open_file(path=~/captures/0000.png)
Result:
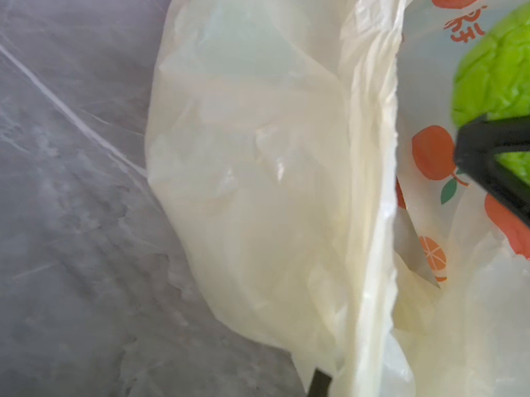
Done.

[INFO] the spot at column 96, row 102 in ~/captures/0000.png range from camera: 218 millimetres
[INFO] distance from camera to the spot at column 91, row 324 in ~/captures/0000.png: 186 millimetres
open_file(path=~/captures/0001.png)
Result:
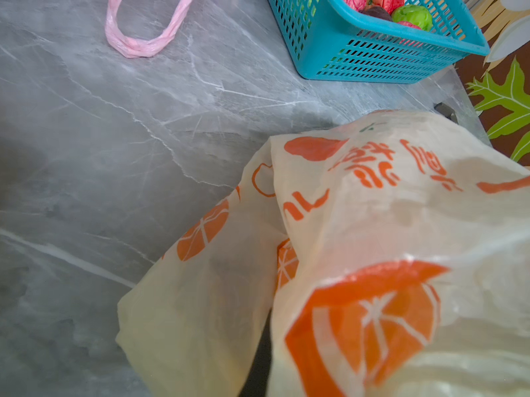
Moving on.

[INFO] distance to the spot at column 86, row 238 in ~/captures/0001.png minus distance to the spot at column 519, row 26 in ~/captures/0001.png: -301 millimetres
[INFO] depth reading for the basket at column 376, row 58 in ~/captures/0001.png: 280 millimetres
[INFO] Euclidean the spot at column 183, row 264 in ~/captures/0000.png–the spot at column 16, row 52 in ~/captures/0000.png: 139 millimetres
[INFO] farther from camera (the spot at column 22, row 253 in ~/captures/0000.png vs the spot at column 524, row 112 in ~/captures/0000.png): the spot at column 22, row 253 in ~/captures/0000.png
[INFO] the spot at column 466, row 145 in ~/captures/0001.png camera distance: 104 millimetres
